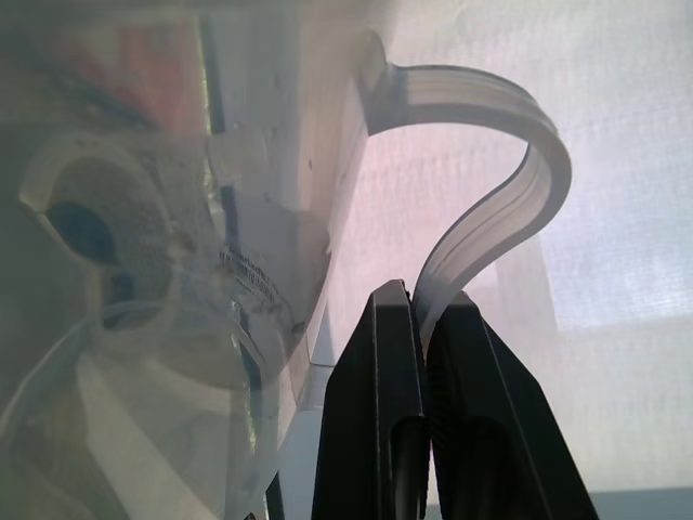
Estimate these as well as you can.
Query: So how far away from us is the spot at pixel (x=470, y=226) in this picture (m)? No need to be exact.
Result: 0.07 meters
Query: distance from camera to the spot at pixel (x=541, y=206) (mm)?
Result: 68 millimeters
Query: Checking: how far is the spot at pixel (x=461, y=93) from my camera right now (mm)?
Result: 67 millimeters
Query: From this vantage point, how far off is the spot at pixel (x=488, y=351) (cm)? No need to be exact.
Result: 7 centimeters
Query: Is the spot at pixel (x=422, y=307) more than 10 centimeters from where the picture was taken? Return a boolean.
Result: False
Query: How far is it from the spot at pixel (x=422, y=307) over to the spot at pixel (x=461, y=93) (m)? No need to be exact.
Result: 0.03 meters
